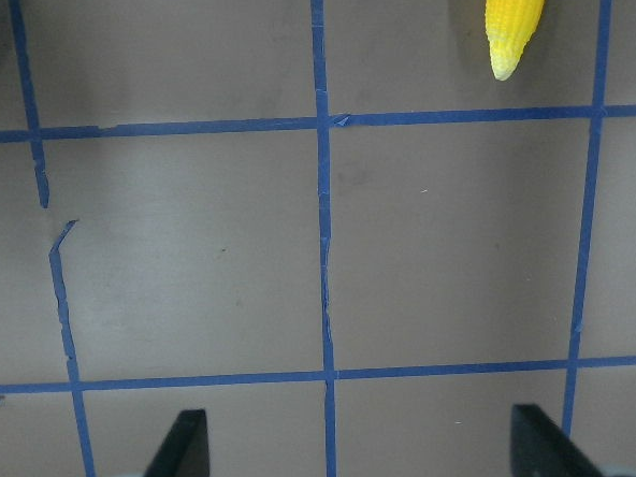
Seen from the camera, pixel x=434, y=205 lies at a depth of 446 mm.
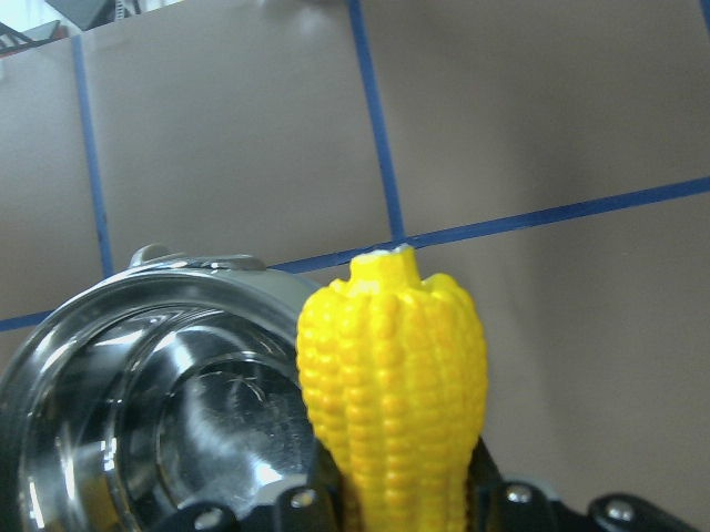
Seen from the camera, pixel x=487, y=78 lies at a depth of 375 mm.
